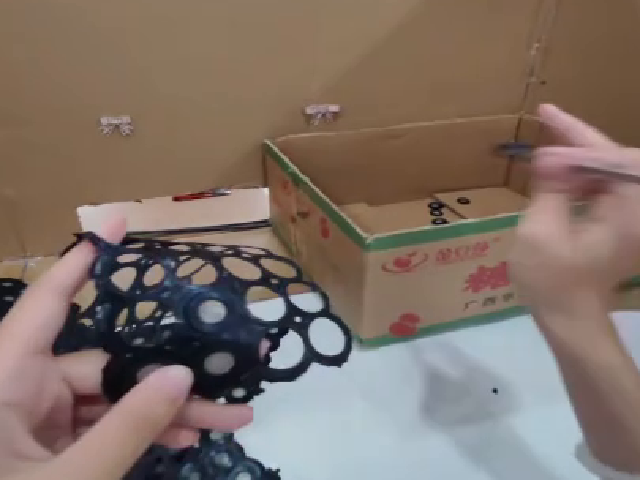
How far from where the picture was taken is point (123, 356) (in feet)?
0.591

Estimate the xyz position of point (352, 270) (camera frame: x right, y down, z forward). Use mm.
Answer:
(28, 33, 464)

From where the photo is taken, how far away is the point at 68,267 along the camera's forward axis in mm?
177

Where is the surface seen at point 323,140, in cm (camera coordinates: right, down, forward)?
(0.5, -17.4, 64.7)

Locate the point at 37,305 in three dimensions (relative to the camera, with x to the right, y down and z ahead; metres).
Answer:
(-0.090, 0.027, 0.169)

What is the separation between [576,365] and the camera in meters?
0.277

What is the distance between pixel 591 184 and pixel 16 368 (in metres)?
0.238

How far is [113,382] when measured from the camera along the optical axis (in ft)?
0.592

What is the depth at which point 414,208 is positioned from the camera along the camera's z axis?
0.739 meters

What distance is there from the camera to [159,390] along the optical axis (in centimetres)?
17.6

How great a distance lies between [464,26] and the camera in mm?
595

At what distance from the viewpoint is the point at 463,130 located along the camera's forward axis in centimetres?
71.7

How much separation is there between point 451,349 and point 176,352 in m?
0.385

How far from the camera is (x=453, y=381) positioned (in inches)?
19.23
